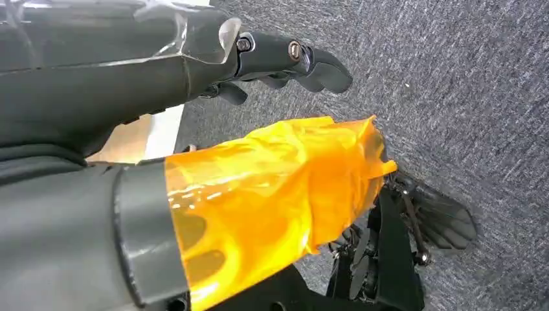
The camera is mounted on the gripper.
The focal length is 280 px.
estimated depth of the spot at pixel [445, 181]: 31 cm.
the spot at pixel [470, 123] z-depth: 29 cm.
closer to viewer the spot at pixel [353, 19] vs the spot at pixel [253, 18]: The spot at pixel [353, 19].
distance from camera to the spot at pixel [474, 52]: 28 cm.
the spot at pixel [489, 210] depth value: 29 cm.
